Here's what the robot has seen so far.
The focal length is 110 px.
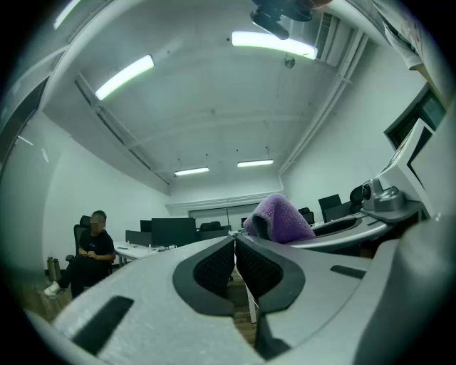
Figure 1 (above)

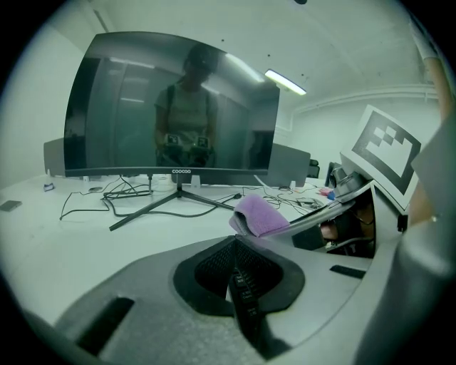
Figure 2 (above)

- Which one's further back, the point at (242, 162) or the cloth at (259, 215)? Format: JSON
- {"result": "point at (242, 162)"}
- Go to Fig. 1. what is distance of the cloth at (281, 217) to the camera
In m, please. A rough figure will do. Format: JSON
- {"result_m": 0.1}
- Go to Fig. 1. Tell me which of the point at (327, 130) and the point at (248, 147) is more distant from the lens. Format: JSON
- {"result": "point at (248, 147)"}
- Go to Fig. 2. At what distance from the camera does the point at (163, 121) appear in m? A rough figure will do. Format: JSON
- {"result_m": 0.2}
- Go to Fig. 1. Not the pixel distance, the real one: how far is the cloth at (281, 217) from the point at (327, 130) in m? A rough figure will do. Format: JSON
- {"result_m": 3.3}
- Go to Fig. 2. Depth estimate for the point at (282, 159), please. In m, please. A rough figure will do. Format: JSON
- {"result_m": 0.6}
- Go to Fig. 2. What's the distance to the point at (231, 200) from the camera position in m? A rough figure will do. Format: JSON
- {"result_m": 0.4}
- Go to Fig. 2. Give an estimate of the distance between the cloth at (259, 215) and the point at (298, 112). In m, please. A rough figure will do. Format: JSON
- {"result_m": 4.4}
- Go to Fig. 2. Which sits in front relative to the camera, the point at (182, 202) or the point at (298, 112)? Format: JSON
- {"result": "point at (182, 202)"}
